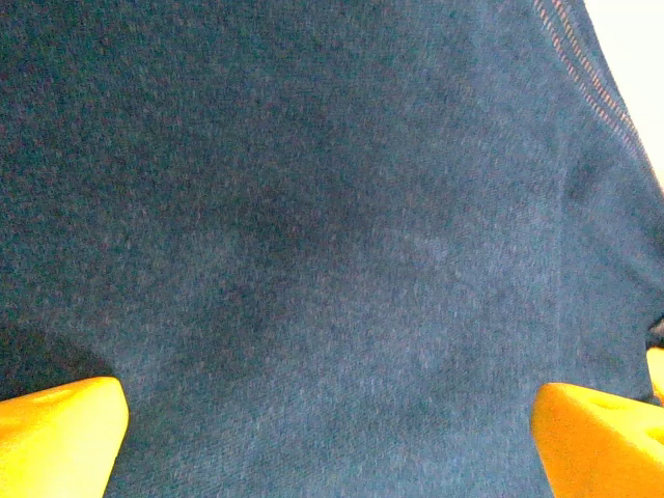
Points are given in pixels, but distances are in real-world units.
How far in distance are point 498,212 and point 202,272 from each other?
11.4 centimetres

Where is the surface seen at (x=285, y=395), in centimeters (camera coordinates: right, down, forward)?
(-1.1, 4.0, 11.5)

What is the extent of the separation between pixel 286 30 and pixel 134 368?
0.097 m

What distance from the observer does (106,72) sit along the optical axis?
8.9 centimetres

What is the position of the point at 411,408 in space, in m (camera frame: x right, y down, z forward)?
(0.029, 0.053, 0.138)

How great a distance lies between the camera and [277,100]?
0.111 metres

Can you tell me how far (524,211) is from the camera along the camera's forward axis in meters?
0.165

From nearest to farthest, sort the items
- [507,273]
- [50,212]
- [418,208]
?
[50,212], [418,208], [507,273]

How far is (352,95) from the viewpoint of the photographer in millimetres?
124

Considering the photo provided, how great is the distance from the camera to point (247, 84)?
106mm

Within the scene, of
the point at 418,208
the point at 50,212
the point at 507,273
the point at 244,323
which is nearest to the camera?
the point at 50,212

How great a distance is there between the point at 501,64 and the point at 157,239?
5.70 inches

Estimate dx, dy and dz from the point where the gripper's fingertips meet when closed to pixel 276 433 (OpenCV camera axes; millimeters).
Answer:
(-14, 16, 20)

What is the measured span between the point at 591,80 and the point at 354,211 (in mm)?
157

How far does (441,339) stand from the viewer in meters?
0.145

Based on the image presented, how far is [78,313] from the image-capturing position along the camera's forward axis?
0.093m

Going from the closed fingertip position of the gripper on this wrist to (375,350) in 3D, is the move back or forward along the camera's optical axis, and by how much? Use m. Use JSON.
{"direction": "forward", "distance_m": 0.037}

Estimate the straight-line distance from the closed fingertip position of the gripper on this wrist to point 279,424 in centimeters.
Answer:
2.8

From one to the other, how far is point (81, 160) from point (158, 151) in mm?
17

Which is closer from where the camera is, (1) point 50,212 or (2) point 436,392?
(1) point 50,212

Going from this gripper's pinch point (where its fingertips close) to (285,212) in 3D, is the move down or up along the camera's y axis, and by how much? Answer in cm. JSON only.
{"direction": "up", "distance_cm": 4.6}

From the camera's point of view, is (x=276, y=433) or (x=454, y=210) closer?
(x=276, y=433)

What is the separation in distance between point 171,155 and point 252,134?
0.86 inches

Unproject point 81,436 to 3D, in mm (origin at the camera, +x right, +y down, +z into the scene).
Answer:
(-48, 36, 79)

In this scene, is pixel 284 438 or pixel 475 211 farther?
pixel 475 211

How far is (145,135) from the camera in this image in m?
0.095

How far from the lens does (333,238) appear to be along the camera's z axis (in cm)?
12.4
